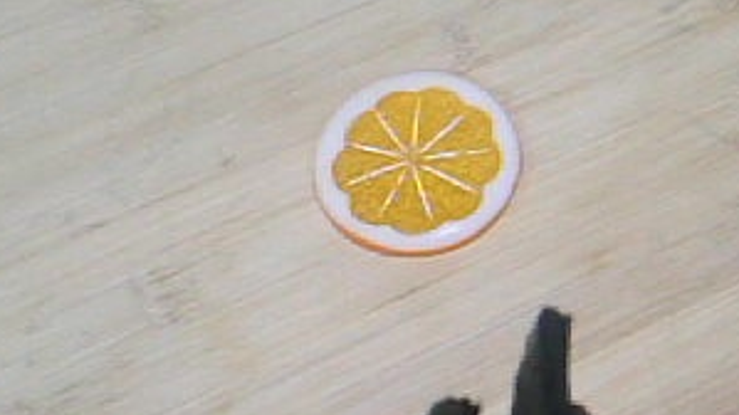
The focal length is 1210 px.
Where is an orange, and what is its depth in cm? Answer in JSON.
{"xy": [416, 156], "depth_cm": 33.4}
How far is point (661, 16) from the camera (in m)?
0.36
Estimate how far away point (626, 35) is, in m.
0.35
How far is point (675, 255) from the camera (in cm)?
32.1
